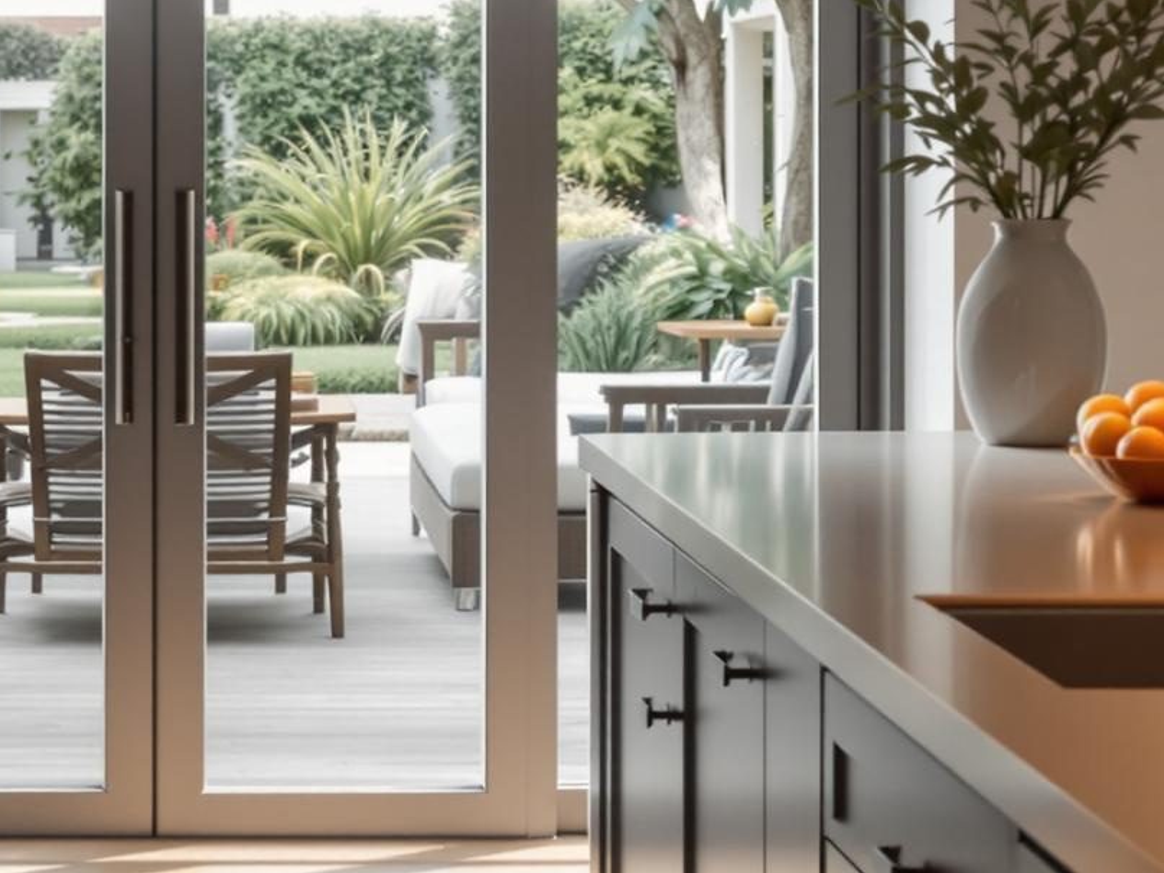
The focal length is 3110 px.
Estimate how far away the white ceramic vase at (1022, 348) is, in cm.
390.2
